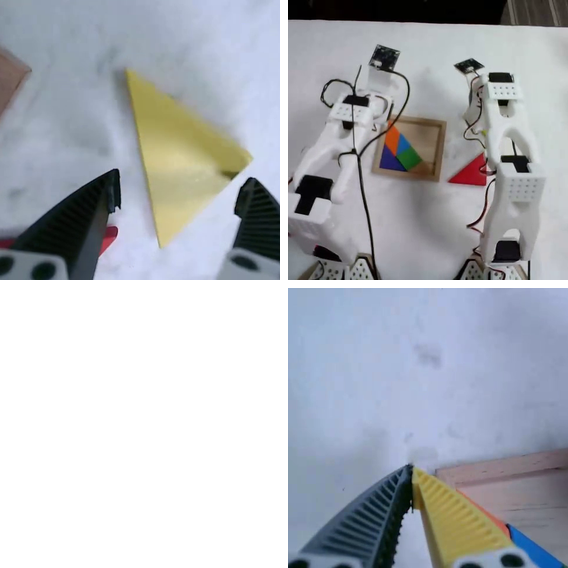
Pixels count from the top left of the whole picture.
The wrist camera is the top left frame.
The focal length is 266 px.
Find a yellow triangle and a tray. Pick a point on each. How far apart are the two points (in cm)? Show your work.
Yellow triangle: at (180, 150), depth ≈ 12.7 cm
Tray: at (0, 84), depth ≈ 11.6 cm
Offset across the image ≈ 8.5 cm
Depth offset = 12.7 - 11.6 = 1.1 cm
Straight-line distance = √(offset across the image² + depth offset²) = √(8.5² + 1.1²) = 8.6 cm
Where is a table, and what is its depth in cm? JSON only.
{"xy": [204, 43], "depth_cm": 10.9}
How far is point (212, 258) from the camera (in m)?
0.162
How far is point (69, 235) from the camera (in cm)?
8.9
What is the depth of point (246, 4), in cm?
10.2
